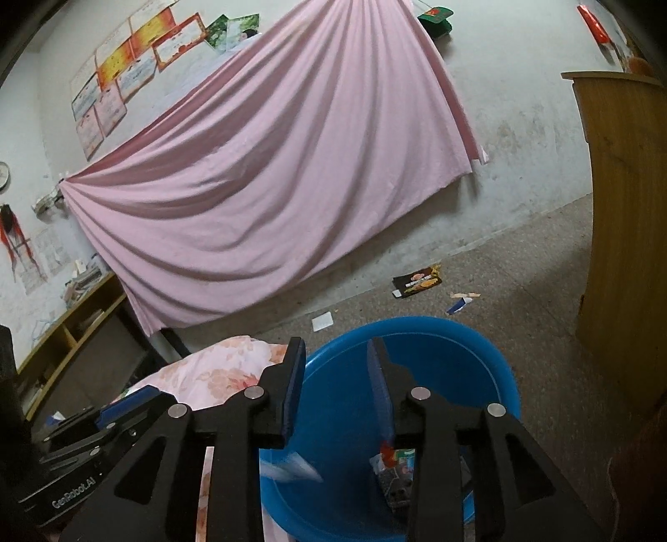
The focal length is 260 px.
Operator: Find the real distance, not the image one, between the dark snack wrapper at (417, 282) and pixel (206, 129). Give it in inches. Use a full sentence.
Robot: Taking depth into account, the dark snack wrapper at (417, 282) and pixel (206, 129) are 44.0 in apart.
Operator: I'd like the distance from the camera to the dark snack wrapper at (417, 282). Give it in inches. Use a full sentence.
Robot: From where the picture was taken, the dark snack wrapper at (417, 282) is about 44.0 in away.
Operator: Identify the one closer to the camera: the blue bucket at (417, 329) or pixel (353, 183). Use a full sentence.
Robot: Out of the blue bucket at (417, 329) and pixel (353, 183), closest to the camera is the blue bucket at (417, 329).
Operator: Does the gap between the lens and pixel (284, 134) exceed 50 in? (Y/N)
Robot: N
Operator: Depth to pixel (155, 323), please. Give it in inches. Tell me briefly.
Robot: The depth of pixel (155, 323) is 45.3 in.
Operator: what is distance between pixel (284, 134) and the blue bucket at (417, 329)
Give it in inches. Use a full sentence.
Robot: From pixel (284, 134) to the blue bucket at (417, 329) it is 34.5 in.
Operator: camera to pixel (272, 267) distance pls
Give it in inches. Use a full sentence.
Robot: In this image, the depth of pixel (272, 267) is roughly 41.2 in.
